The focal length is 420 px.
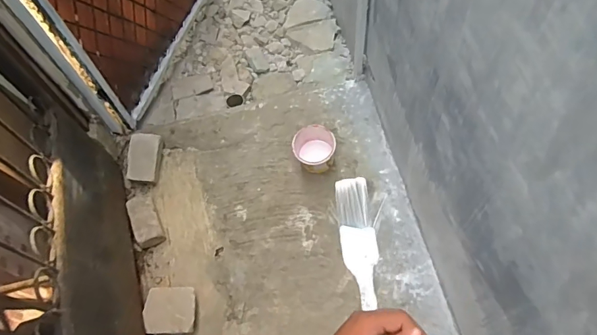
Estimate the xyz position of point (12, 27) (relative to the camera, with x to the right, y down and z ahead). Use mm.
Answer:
(-788, -387, 1167)

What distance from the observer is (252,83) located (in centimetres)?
193.7

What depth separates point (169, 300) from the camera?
4.755 ft

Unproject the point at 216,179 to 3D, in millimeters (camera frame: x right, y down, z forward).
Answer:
(-326, 45, 1691)

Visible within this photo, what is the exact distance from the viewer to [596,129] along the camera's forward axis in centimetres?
59.4

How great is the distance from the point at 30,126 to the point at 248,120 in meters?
0.798

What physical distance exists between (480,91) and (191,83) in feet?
4.735

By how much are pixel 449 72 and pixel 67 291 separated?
3.523ft

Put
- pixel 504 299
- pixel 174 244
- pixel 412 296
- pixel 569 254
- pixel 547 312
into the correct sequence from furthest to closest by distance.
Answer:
pixel 174 244
pixel 412 296
pixel 504 299
pixel 547 312
pixel 569 254

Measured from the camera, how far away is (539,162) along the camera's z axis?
0.741 m

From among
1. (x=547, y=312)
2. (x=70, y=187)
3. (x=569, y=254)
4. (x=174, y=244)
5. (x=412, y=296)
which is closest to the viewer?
(x=569, y=254)

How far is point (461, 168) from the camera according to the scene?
1.074 m

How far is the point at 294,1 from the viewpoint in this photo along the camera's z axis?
2146mm

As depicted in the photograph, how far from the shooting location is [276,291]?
5.014ft

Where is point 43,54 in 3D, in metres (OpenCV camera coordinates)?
(-0.759, -0.338, 1.261)

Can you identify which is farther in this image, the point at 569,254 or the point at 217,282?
the point at 217,282

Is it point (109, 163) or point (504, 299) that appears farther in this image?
point (109, 163)

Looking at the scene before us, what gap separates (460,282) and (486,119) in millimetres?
611

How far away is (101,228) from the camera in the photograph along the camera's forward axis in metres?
1.341

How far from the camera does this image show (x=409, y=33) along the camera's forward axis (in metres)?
1.188

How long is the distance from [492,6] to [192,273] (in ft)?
4.251

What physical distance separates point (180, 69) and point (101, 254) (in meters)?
1.042

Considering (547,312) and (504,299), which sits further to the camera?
(504,299)
